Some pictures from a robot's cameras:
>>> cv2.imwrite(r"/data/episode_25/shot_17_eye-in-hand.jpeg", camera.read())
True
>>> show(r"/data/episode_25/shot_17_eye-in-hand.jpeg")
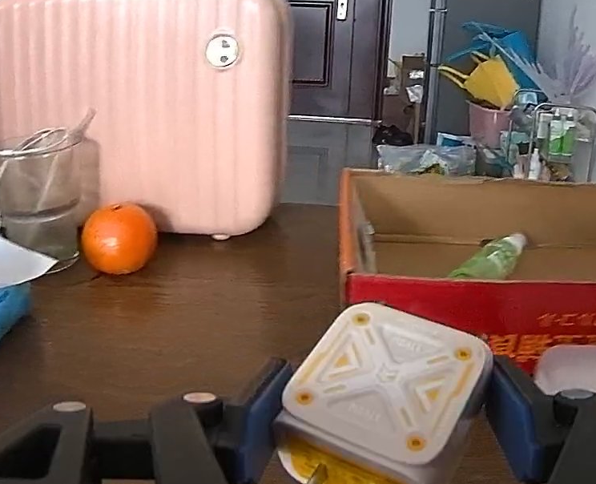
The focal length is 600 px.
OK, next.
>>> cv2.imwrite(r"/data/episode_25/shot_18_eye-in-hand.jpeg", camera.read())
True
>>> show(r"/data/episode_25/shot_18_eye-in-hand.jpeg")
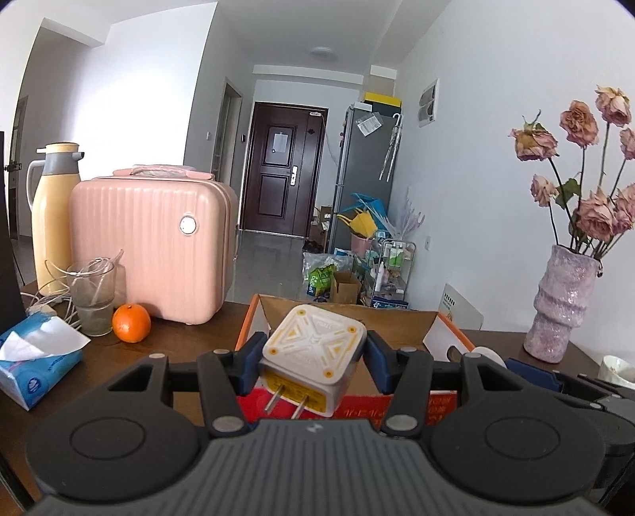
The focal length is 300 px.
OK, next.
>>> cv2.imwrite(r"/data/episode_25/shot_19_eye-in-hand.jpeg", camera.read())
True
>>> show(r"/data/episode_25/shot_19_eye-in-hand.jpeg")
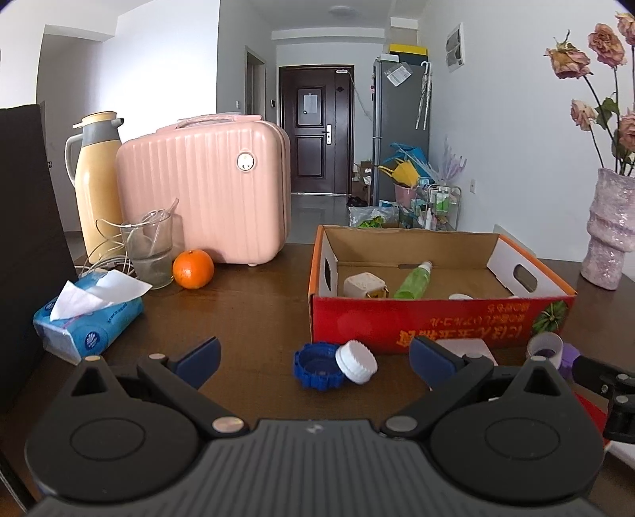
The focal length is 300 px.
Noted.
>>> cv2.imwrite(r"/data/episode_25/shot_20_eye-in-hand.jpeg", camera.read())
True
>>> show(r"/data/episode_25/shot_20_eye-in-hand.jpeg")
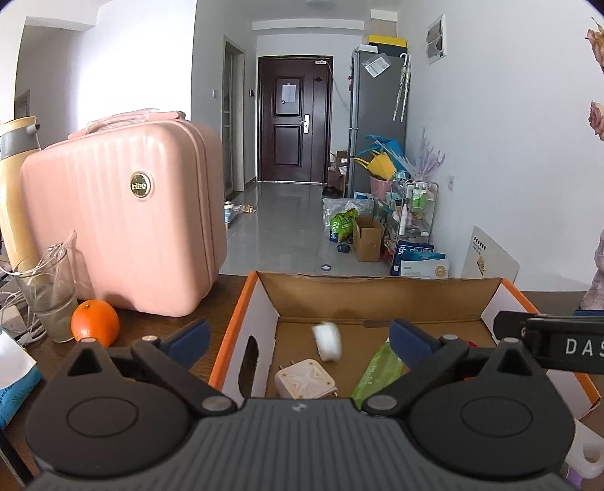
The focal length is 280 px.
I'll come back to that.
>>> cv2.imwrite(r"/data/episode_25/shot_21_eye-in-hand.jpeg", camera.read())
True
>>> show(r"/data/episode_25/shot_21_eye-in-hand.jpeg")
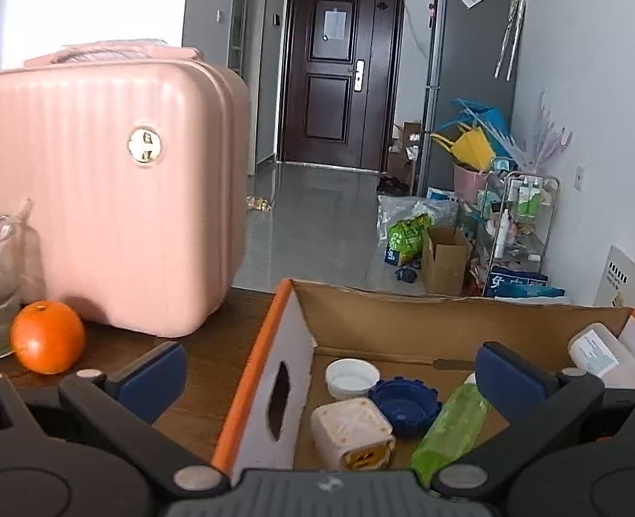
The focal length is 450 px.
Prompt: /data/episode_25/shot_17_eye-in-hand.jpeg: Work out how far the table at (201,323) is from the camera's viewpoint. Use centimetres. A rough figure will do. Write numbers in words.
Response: forty-three centimetres

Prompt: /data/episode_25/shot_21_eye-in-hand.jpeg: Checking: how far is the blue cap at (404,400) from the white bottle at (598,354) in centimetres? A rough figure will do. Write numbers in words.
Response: sixteen centimetres

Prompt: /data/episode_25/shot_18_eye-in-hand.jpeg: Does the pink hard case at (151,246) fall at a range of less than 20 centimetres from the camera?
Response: no

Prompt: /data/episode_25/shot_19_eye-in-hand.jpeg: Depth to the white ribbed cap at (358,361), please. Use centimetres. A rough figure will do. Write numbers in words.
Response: twenty-five centimetres

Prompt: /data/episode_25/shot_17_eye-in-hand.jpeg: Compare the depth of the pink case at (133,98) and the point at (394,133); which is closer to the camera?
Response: the pink case at (133,98)

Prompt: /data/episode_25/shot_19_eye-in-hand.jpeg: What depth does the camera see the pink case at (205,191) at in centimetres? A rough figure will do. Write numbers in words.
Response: forty-three centimetres

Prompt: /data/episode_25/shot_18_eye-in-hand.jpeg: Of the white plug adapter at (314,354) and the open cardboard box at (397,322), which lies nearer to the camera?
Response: the white plug adapter

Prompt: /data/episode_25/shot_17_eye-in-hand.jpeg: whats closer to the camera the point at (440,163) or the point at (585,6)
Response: the point at (585,6)

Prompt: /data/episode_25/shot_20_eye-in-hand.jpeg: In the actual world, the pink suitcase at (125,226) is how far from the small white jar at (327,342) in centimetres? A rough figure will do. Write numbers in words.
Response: twenty-five centimetres

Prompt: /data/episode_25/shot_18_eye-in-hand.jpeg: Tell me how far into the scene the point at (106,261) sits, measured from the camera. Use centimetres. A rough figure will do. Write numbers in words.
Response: forty centimetres

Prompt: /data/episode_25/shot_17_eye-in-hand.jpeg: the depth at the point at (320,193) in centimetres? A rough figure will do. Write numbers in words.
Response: three hundred nineteen centimetres

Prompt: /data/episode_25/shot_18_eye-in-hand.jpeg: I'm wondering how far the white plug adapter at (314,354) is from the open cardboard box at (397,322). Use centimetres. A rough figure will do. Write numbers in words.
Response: forty-one centimetres

